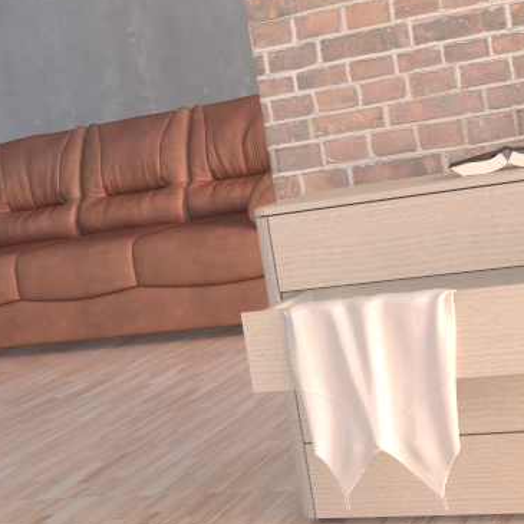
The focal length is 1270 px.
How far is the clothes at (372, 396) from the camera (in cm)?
211.0
